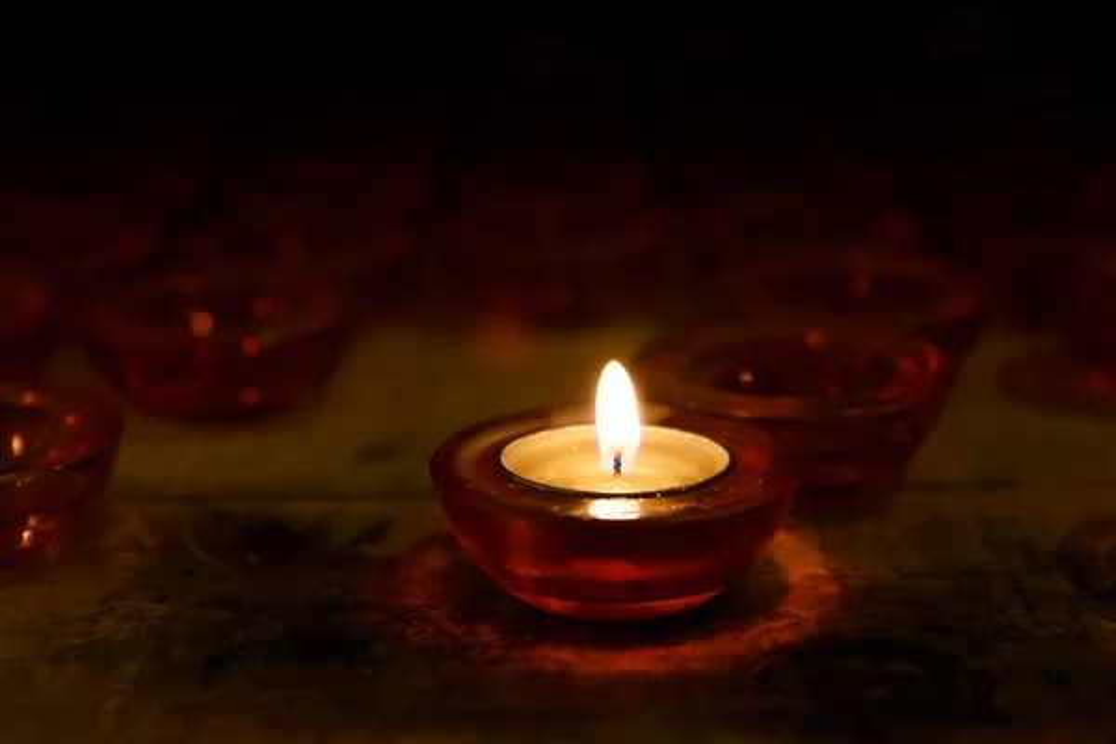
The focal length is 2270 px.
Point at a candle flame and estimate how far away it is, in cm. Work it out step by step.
Pixel: (618, 419)
Opposite edges: (614, 361), (620, 473)
Size in pixels = sqrt((620 - 614)^2 + (473 - 361)^2) = 112 px
True size ≈ 1.9 cm
Distance = focal length * true size / size in pixels = 2270 * 1.9 / 112 = 38.5 cm
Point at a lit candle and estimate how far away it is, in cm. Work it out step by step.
Pixel: (614, 452)
Opposite edges: (501, 452), (731, 458)
Size in pixels = sqrt((731 - 501)^2 + (458 - 452)^2) = 230 px
True size ≈ 3.9 cm
Distance = focal length * true size / size in pixels = 2270 * 3.9 / 230 = 38.5 cm
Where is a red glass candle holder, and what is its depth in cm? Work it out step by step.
Pixel: (612, 527)
Opposite edges: (445, 512), (776, 527)
Size in pixels = sqrt((776 - 445)^2 + (527 - 512)^2) = 331 px
True size ≈ 5.1 cm
Distance = focal length * true size / size in pixels = 2270 * 5.1 / 331 = 35.0 cm
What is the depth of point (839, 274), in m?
0.505
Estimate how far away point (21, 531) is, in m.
0.375
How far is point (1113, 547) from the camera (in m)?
0.389
